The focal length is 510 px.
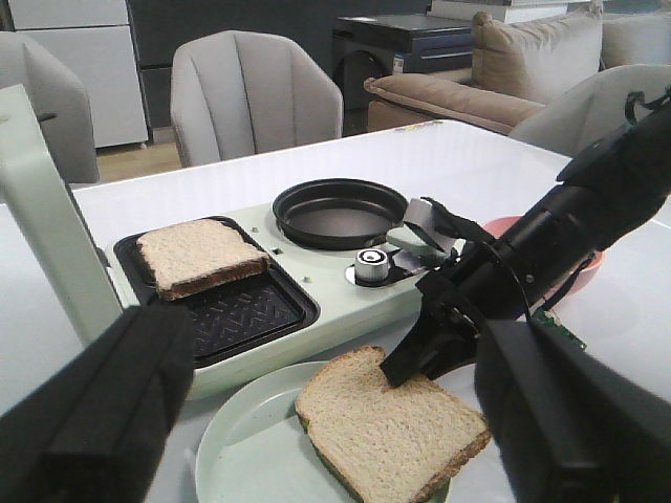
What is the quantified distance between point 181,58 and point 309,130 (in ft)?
1.254

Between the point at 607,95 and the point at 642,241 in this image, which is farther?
the point at 607,95

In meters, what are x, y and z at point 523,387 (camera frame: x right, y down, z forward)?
(0.030, 0.025, 0.083)

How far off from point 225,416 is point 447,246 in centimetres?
22.8

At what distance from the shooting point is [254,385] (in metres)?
0.427

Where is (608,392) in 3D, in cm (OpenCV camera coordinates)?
(3.8, 2.3, 7.3)

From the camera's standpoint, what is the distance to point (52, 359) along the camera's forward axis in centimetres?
49.1

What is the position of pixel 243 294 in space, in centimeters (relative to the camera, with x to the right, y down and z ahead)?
(-8.8, 6.4, 49.1)

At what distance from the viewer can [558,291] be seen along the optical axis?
428mm

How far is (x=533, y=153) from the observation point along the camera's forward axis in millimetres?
1003

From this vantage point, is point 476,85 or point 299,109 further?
point 476,85

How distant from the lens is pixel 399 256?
1.747 feet

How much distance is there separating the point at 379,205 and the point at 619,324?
0.973 ft

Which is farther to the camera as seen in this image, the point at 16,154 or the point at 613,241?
the point at 613,241

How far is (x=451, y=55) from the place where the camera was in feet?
7.053

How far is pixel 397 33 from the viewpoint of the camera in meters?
2.098

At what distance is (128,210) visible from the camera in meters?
0.773

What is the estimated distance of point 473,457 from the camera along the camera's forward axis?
39.1cm

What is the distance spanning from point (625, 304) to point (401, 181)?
0.408m

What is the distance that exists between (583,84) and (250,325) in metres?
0.922

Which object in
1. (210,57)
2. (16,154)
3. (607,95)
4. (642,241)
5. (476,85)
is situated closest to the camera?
(16,154)

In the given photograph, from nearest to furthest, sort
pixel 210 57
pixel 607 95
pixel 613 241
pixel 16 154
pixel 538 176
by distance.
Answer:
pixel 16 154, pixel 613 241, pixel 538 176, pixel 607 95, pixel 210 57

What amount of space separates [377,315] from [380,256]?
2.34 inches
